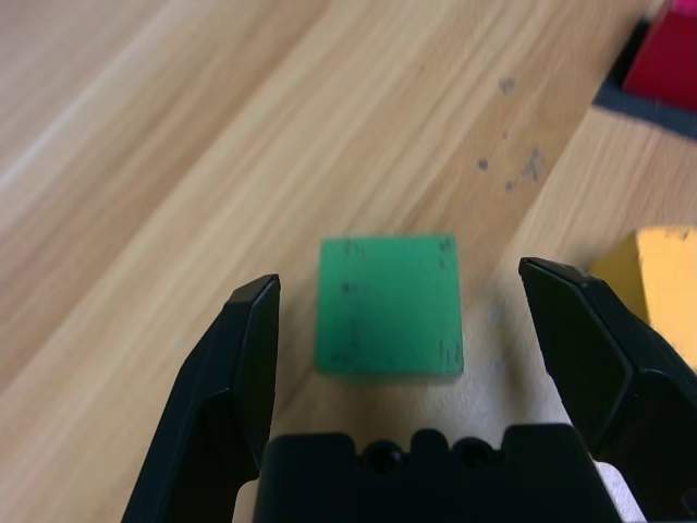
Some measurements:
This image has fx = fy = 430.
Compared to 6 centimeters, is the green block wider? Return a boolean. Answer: false
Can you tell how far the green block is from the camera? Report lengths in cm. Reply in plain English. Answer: The picture puts the green block at a depth of 12.2 centimeters.
